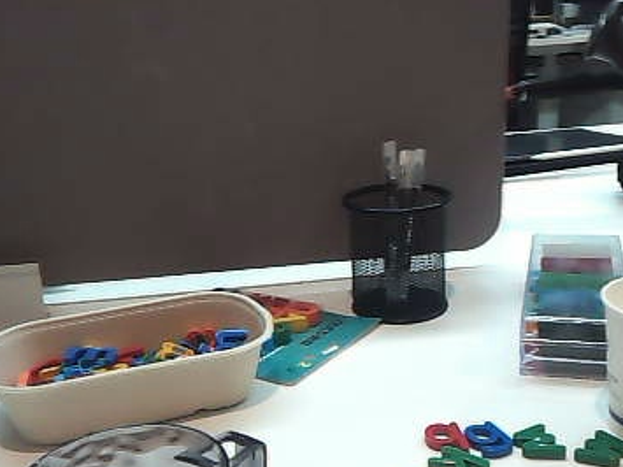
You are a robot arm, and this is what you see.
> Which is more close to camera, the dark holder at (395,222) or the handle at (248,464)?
The handle.
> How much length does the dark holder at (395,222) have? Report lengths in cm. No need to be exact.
11 cm.
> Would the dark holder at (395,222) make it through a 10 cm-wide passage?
Yes.
